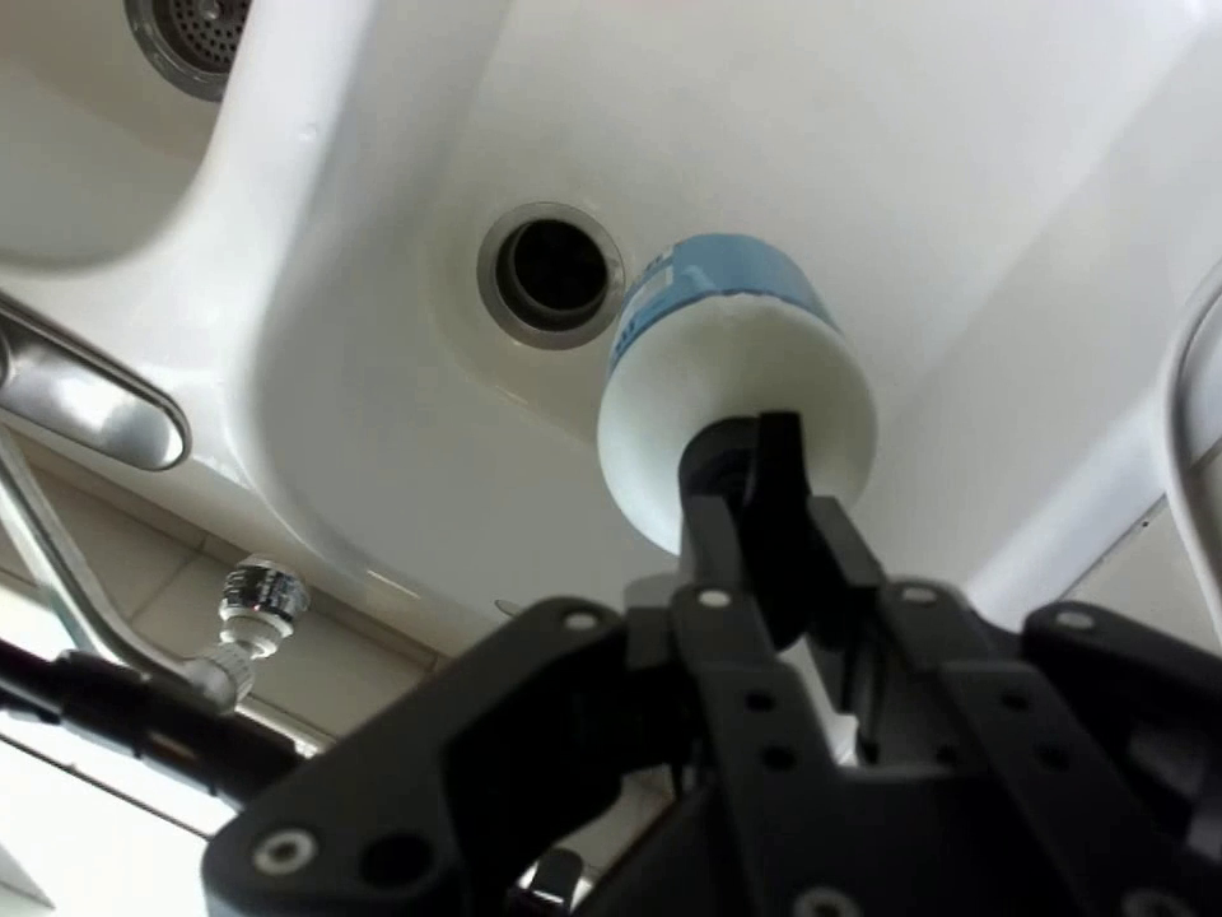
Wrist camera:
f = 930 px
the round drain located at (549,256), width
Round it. About 0.11 m
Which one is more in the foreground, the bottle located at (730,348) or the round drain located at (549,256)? The bottle
